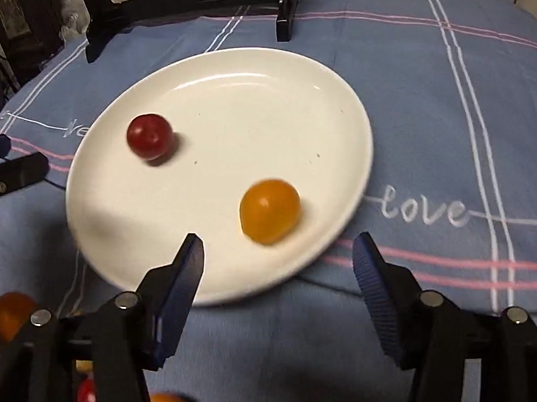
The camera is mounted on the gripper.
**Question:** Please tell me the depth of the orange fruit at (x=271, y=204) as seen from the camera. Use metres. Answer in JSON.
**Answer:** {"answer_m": 0.182}

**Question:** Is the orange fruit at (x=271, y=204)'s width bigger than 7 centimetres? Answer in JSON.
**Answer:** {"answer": false}

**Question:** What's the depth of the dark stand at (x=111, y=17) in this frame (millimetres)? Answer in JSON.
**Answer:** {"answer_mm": 458}

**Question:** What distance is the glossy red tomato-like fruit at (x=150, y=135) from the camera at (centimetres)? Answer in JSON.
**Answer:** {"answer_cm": 23.4}

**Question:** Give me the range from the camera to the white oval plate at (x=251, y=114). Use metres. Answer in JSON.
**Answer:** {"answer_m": 0.284}

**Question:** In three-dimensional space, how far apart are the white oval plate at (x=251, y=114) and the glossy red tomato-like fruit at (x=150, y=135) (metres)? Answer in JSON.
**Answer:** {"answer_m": 0.095}

